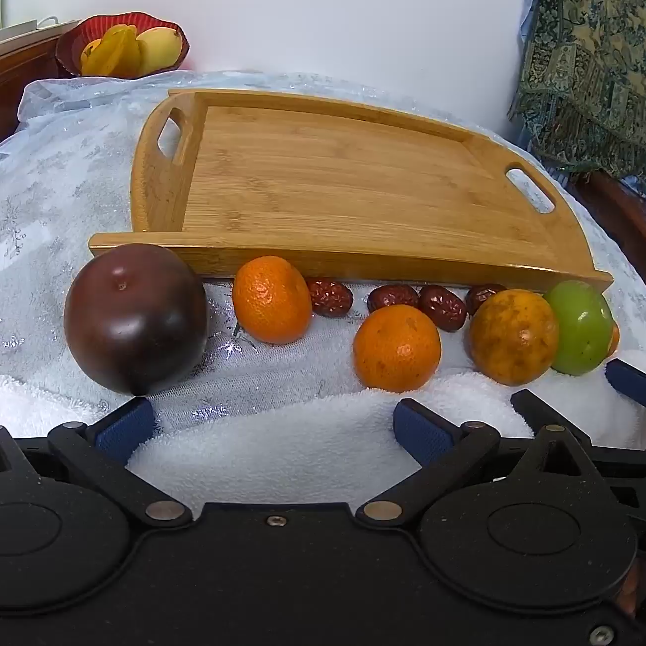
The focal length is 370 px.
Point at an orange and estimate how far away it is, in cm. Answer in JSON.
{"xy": [397, 344], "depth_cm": 15.0}
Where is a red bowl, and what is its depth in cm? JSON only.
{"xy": [72, 43], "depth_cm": 39.5}
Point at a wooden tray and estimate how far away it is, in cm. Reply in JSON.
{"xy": [353, 191], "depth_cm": 24.7}
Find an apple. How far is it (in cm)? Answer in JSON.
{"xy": [580, 308], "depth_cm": 15.6}
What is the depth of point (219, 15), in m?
0.511
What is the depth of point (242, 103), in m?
0.330
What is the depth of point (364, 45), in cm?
56.4
